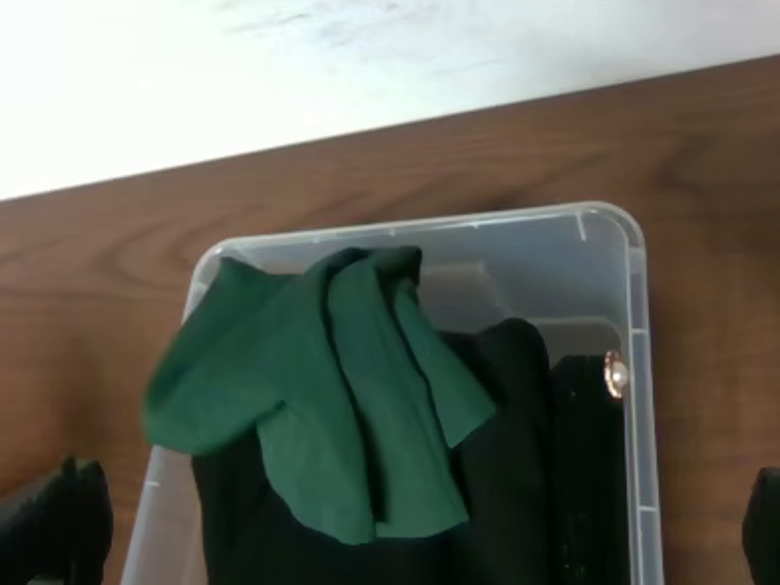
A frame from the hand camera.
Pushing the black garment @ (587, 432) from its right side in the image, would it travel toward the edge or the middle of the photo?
the middle

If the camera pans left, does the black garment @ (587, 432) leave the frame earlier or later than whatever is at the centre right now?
earlier

